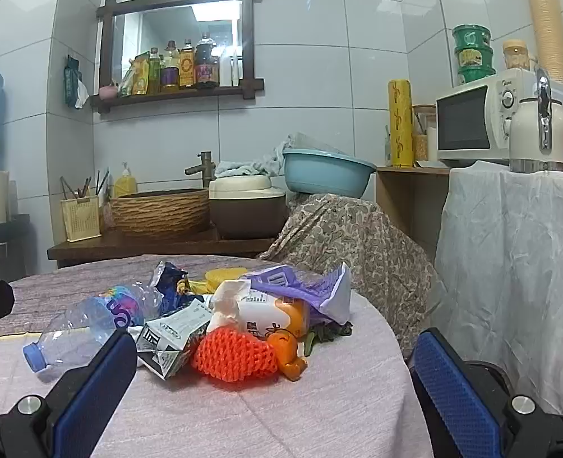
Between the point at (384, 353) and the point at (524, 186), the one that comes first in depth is the point at (384, 353).
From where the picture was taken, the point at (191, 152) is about 144 cm away.
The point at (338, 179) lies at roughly 112 cm from the camera.
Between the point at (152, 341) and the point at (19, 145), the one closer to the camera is the point at (152, 341).
